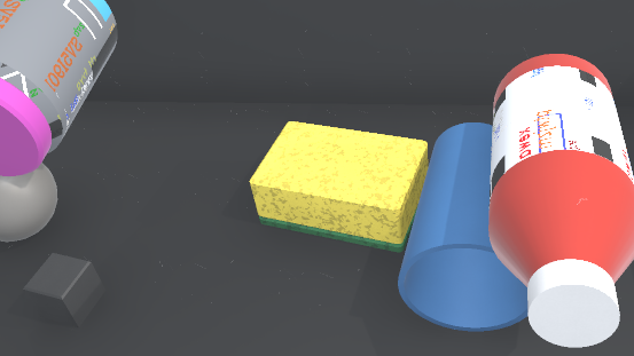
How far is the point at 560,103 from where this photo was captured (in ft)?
1.03

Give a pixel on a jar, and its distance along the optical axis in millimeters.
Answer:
(14, 69), 368 millimeters

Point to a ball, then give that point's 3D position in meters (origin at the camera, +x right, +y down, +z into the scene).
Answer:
(8, 203), at (-0.181, 0.015, 0.414)

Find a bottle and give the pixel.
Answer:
[563,196]

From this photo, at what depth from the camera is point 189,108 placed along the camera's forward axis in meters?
0.53

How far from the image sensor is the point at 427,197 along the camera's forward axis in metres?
0.36

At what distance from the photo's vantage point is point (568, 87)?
1.070ft

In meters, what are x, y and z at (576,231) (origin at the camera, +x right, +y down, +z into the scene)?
(0.094, 0.020, 0.258)

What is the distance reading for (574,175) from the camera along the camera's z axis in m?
0.27

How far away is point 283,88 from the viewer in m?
0.51

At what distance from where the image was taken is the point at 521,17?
440mm

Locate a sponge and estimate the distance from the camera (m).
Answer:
(342, 184), 0.395 m

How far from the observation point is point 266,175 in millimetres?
409
